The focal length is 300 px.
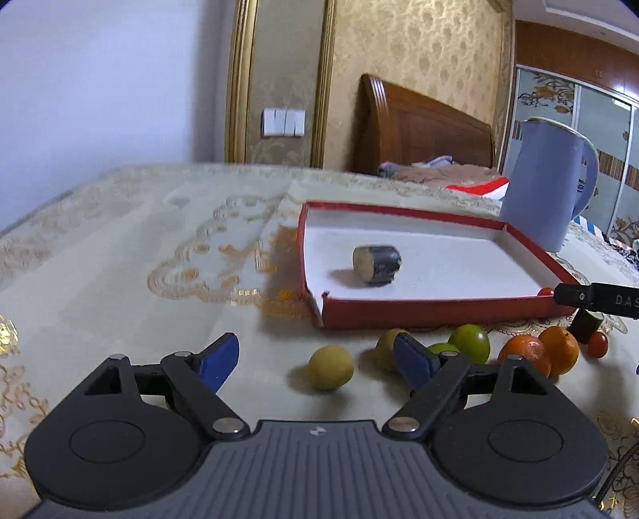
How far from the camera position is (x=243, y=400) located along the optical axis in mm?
156

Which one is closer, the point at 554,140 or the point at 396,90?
the point at 554,140

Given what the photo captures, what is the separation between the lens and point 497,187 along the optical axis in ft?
4.861

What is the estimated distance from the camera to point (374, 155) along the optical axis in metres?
1.221

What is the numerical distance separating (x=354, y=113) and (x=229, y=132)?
2.033 ft

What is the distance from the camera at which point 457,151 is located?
1731 millimetres

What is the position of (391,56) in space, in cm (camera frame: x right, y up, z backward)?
(37.1, 103.8, -118.5)

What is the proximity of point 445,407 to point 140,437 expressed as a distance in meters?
0.075

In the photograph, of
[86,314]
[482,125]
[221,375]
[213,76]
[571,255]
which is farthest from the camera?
[482,125]

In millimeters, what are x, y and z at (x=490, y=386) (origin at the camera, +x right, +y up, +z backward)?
(61, -42, -85)

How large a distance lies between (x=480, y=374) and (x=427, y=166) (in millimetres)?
1460

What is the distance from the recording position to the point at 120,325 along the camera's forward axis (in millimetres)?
189

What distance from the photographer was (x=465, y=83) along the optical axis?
171.8 cm

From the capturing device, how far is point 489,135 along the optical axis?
2148 millimetres

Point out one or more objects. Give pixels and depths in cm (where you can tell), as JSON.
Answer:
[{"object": "red tray", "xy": [435, 315], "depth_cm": 21.5}, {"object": "yellow fruit", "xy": [330, 367], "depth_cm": 16.4}, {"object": "small red tomato", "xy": [597, 343]}, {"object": "green fruit", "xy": [471, 341], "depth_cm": 17.7}]

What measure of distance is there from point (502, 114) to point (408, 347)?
3.278 m

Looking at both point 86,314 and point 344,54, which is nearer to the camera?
point 86,314

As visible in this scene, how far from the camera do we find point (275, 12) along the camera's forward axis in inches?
28.52
